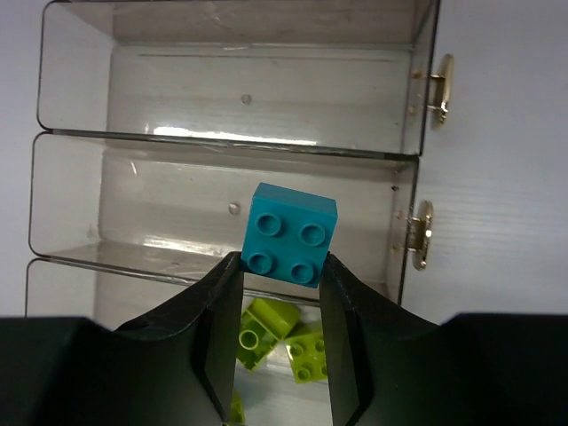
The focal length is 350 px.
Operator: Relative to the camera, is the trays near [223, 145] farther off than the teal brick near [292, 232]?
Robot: yes
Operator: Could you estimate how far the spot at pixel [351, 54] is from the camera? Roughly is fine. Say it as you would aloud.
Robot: nine inches
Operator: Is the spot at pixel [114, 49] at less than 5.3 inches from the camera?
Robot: no
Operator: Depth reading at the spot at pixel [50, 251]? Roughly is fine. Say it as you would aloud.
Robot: nine inches
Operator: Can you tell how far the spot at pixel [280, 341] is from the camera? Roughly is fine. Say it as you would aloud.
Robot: ten inches
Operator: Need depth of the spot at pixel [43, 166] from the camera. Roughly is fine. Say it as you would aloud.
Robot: nine inches
